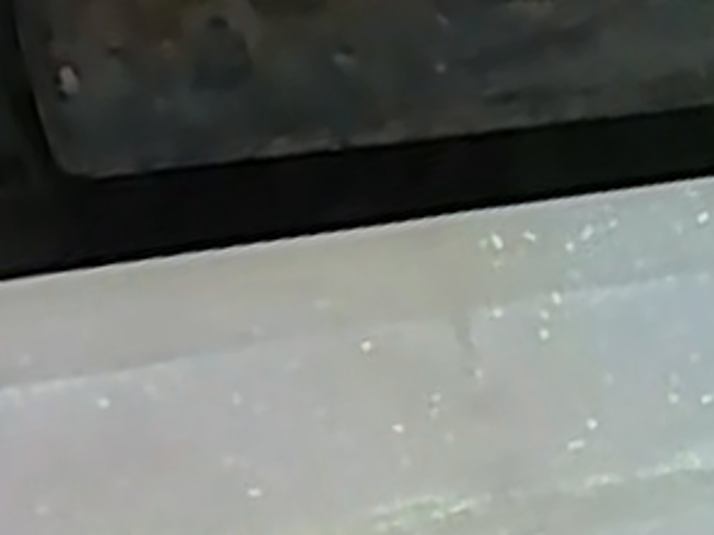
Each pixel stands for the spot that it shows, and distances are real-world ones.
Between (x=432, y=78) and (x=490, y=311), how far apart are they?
0.164 meters

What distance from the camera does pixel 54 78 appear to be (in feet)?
2.604

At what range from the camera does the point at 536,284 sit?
2.372 ft

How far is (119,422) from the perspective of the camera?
0.665 meters

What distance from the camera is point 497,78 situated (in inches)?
32.51

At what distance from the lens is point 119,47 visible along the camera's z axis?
81.2 cm

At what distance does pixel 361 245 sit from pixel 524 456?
0.388ft

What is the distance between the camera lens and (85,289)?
700 mm

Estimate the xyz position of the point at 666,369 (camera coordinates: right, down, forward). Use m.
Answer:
(0.128, 0.042, 0.705)

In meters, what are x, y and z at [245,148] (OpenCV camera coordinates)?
(-0.051, -0.055, 0.800)

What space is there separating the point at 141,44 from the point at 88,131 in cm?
6.1

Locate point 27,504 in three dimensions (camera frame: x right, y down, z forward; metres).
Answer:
(-0.121, 0.087, 0.641)

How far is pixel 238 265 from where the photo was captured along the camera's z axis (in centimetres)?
71.3

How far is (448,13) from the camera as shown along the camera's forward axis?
33.37 inches

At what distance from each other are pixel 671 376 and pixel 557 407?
0.052m

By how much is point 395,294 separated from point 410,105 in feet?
0.433

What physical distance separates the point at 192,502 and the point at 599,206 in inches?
9.07

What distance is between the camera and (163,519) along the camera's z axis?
2.106 feet
